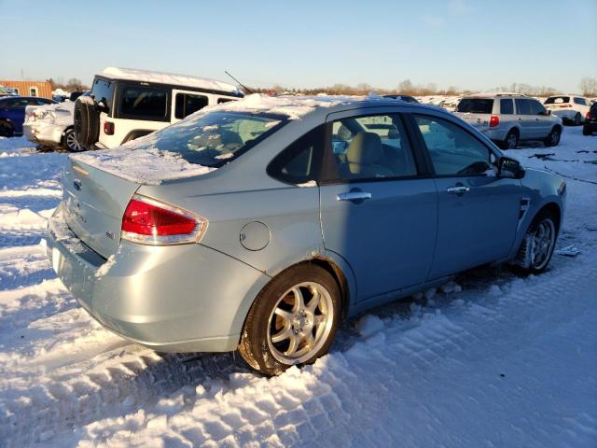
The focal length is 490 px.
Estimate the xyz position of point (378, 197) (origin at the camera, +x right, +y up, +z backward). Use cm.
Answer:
(52, 17, -321)

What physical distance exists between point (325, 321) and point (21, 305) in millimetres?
2347

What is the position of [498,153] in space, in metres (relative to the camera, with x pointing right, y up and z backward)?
(1.76, 0.62, -4.30)

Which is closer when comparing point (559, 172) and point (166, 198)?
point (166, 198)

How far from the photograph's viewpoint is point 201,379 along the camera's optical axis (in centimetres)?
295

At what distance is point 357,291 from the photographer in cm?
324

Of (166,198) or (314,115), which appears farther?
(314,115)

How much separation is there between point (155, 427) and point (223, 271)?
845 millimetres

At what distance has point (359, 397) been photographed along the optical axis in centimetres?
278

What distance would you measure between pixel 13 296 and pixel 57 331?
76 centimetres

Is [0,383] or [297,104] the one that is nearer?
[0,383]

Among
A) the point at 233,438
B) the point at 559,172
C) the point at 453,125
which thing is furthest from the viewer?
the point at 559,172

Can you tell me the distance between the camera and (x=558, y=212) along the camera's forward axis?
4.95m

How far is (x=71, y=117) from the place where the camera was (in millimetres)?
11703

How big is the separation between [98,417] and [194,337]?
0.63 meters

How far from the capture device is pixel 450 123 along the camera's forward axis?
156 inches

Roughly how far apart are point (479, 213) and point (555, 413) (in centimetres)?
169

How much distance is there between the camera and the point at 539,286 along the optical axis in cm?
453

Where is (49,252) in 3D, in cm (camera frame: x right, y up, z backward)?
(-165, -19, -325)

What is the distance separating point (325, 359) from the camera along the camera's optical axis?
3100mm

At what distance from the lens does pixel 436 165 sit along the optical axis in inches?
146

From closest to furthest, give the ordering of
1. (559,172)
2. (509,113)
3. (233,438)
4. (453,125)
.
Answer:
(233,438)
(453,125)
(559,172)
(509,113)

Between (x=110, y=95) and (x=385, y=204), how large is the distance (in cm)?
712
